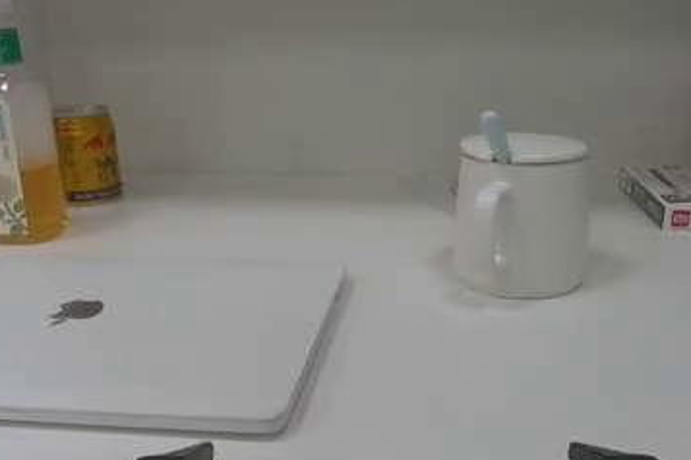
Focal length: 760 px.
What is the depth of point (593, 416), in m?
0.37
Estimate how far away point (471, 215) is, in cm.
49.9
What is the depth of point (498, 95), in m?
0.78
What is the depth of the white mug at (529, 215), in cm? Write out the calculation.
Actual span ≈ 8.4 cm
Edge pixels: (457, 215), (587, 215)
Apparent span = 587 − 457 = 130 px
Distance = focal length × actual span ÷ apparent span = 760 × 8.4 ÷ 130 = 49.1 cm
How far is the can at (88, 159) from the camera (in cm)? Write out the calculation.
Actual span ≈ 8.9 cm
Edge pixels: (81, 106), (94, 200)
Apparent span = √((94 − 81)² + (200 − 106)²) = 95 px
Distance = focal length × actual span ÷ apparent span = 760 × 8.9 ÷ 95 = 71.2 cm
